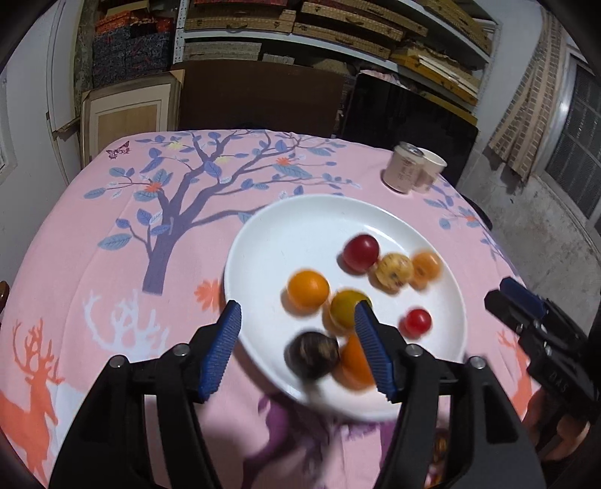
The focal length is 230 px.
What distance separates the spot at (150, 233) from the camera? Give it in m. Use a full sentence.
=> The spot at (150, 233) sits 0.232 metres from the camera.
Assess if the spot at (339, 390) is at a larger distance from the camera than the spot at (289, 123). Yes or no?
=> no
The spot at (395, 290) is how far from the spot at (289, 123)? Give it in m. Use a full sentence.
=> Between the spot at (289, 123) and the spot at (395, 290), the distance is 1.112 metres.
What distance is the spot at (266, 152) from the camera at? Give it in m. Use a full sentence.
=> The depth at the spot at (266, 152) is 0.409 metres.
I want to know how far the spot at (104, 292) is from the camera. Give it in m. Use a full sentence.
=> The spot at (104, 292) sits 0.166 metres from the camera.
